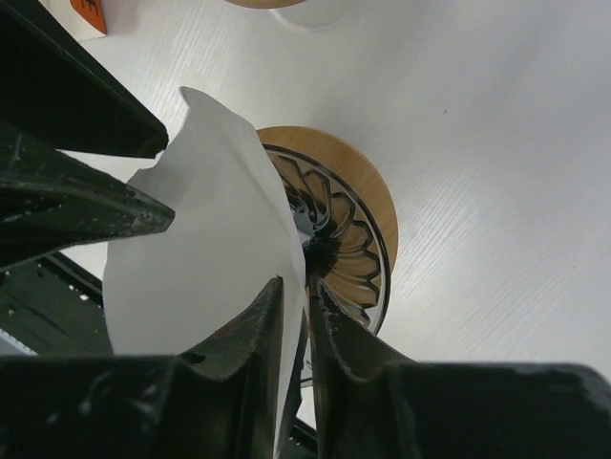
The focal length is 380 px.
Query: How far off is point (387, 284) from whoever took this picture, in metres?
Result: 0.146
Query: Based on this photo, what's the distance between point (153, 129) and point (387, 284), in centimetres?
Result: 10.0
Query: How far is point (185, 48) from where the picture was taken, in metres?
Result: 0.327
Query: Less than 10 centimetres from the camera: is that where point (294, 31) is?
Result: no
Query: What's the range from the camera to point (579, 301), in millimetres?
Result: 324
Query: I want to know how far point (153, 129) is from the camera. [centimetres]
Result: 11.6
